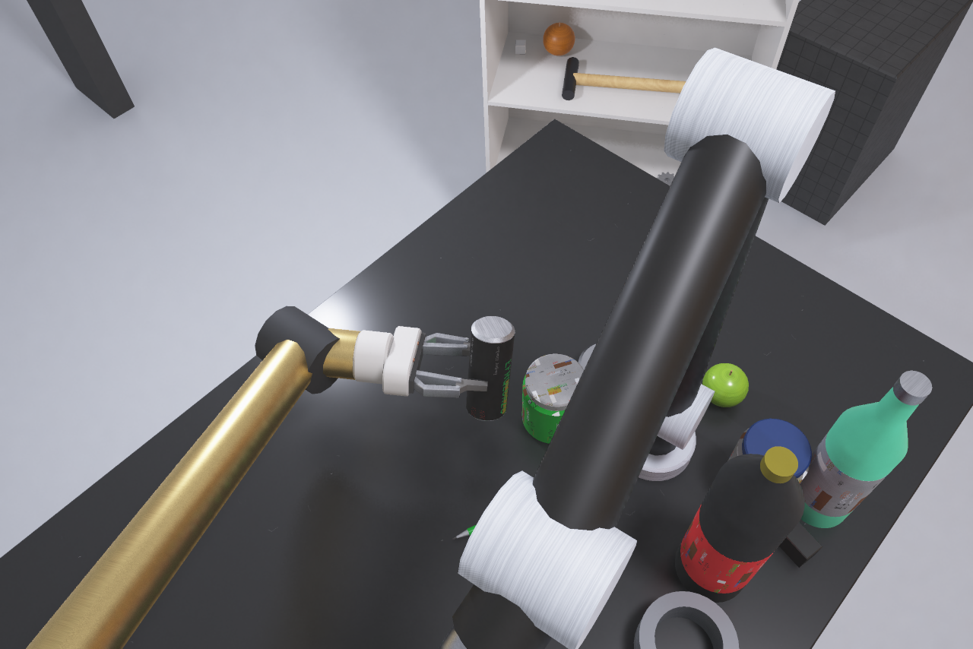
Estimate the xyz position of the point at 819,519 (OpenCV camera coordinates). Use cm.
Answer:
(41.5, 24.3, 98.3)

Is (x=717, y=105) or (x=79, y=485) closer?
(x=717, y=105)

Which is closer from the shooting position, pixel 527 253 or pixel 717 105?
pixel 717 105

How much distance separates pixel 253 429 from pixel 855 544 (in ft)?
2.444

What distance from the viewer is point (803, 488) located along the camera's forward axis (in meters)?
0.974

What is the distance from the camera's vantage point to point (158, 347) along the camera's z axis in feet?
6.413

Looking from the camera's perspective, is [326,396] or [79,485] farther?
[79,485]

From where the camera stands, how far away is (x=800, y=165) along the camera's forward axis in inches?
22.38

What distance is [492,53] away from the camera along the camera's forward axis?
163.9cm

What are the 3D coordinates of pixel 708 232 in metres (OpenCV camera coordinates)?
(0.146, -0.061, 0.520)

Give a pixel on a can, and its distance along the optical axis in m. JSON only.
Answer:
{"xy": [490, 366], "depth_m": 0.952}

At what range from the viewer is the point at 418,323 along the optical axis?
1197 millimetres

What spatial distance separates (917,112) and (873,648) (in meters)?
1.607

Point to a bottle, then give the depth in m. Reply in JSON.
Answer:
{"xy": [740, 523], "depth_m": 0.764}

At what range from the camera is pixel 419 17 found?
2.688 meters

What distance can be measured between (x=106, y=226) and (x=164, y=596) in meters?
1.509

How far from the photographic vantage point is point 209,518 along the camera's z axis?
0.760m

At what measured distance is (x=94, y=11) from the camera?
9.053ft

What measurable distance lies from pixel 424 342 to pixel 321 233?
1223 millimetres
